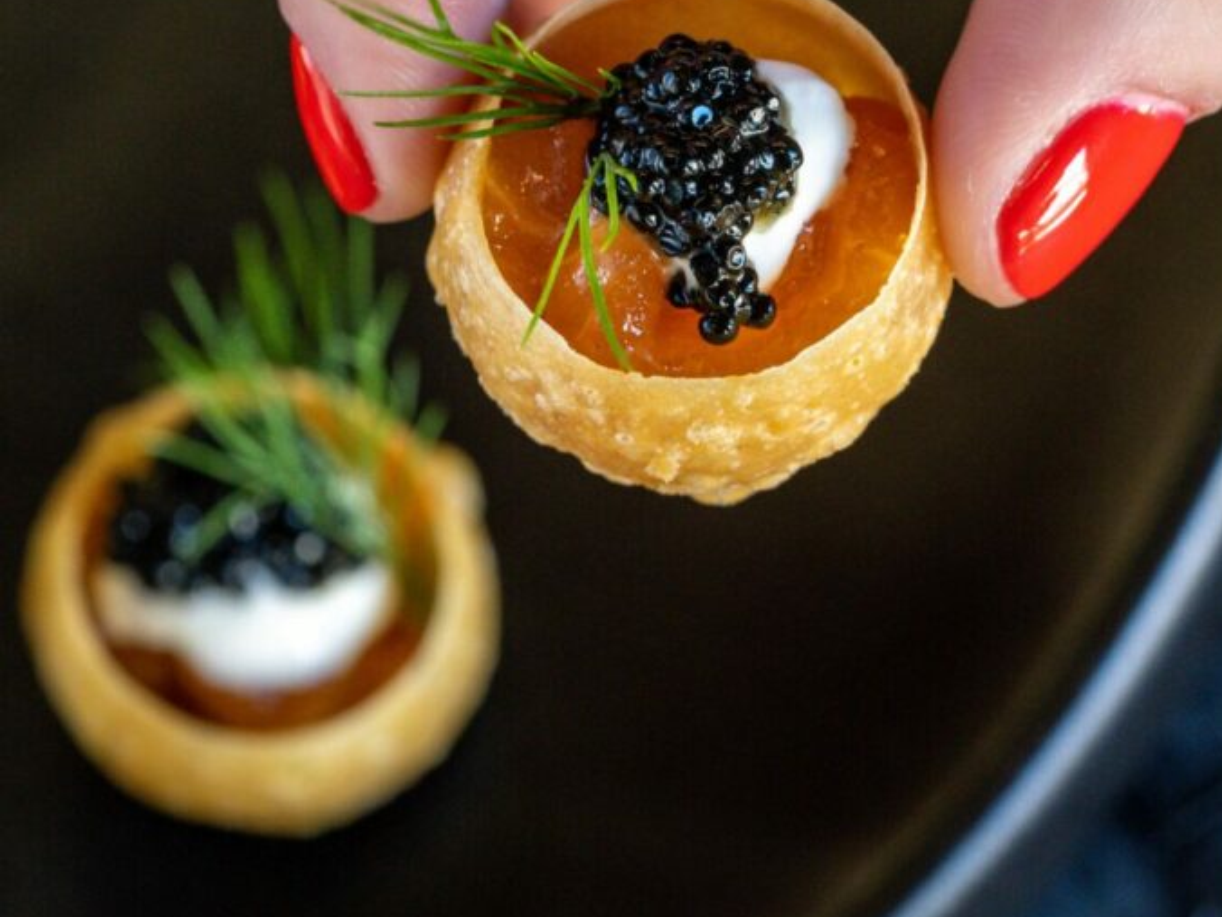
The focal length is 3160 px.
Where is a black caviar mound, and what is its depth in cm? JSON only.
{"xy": [700, 170], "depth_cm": 17.7}
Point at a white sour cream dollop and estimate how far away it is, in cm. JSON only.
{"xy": [252, 624], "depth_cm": 25.5}
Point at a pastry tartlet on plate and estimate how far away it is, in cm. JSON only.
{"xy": [261, 595], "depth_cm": 25.5}
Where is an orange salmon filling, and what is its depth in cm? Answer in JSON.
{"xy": [637, 263], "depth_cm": 18.4}
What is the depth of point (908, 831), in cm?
24.5
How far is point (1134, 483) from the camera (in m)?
0.248
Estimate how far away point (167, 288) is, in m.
0.274
